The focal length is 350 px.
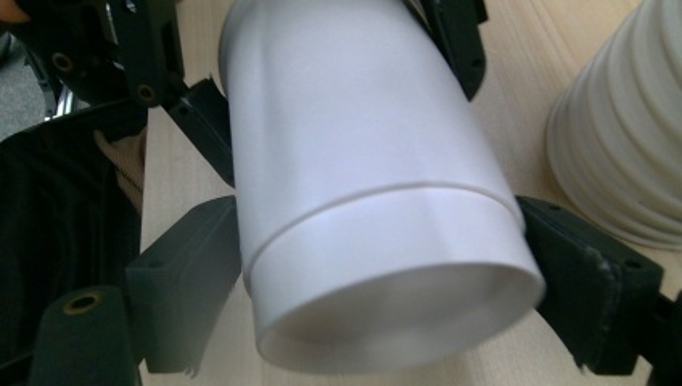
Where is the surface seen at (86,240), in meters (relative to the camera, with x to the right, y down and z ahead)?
(-0.182, 0.034, 0.249)

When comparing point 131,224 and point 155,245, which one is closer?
point 155,245

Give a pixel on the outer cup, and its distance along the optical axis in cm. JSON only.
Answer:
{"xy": [378, 282], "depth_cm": 5.2}

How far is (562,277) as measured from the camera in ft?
0.243

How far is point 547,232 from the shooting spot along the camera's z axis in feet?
0.256

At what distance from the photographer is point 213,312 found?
7.7 centimetres

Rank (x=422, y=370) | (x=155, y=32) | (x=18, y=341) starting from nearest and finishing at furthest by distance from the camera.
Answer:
1. (x=155, y=32)
2. (x=422, y=370)
3. (x=18, y=341)

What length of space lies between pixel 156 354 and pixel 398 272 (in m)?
0.048

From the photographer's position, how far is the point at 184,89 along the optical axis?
10.6 centimetres

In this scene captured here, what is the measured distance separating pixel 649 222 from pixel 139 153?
0.333m

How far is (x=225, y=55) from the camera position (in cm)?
10.2

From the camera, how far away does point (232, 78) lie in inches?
3.40

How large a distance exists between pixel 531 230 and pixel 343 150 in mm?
53

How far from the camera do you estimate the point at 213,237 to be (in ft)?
0.250

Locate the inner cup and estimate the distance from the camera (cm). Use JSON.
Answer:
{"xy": [322, 105], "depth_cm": 7.6}

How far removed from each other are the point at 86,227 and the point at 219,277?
23.2 centimetres

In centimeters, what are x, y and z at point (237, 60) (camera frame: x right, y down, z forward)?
(-2.5, -3.2, 8.5)

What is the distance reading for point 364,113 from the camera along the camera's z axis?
7.4 cm

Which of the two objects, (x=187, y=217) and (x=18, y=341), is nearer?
(x=187, y=217)
